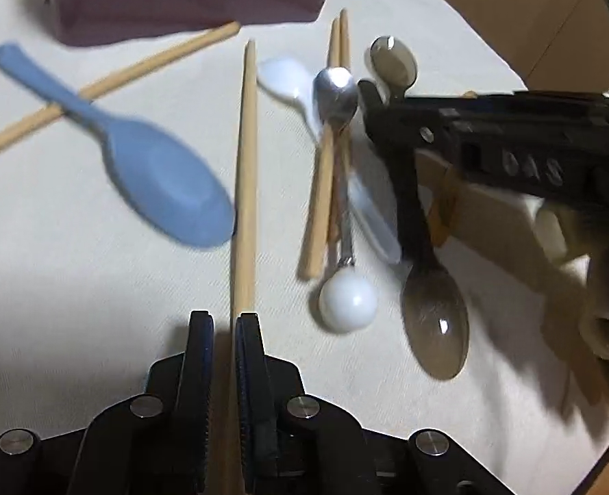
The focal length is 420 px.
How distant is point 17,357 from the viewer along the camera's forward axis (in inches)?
4.33

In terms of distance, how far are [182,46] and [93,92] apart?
59mm

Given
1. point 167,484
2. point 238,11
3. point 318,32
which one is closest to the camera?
point 167,484

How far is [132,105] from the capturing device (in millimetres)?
174

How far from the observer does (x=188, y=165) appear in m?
0.151

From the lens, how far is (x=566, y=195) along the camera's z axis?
10.4 cm

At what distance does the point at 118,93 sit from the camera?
0.175 meters

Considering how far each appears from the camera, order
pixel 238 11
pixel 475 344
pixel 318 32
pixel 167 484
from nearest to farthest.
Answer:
pixel 167 484 → pixel 475 344 → pixel 238 11 → pixel 318 32

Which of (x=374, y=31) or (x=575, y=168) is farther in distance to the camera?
(x=374, y=31)

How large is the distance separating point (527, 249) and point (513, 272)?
25 mm

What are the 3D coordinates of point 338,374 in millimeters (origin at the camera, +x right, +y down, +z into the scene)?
(13, 46, 149)

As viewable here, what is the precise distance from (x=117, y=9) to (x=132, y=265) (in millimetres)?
136

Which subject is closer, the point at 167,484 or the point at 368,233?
the point at 167,484

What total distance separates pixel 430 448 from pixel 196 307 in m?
0.096

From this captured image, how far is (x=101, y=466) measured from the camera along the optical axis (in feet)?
0.184

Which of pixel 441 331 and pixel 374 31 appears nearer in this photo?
pixel 441 331

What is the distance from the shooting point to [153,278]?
141 mm

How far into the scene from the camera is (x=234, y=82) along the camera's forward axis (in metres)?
0.204

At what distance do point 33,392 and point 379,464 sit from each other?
10.5cm

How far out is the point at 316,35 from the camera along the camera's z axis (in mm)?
252

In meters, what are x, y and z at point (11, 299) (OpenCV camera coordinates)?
(-0.098, 0.020, 0.117)

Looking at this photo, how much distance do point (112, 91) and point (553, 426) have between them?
0.900 feet

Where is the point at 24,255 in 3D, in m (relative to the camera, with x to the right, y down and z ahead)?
(-0.098, 0.005, 0.126)
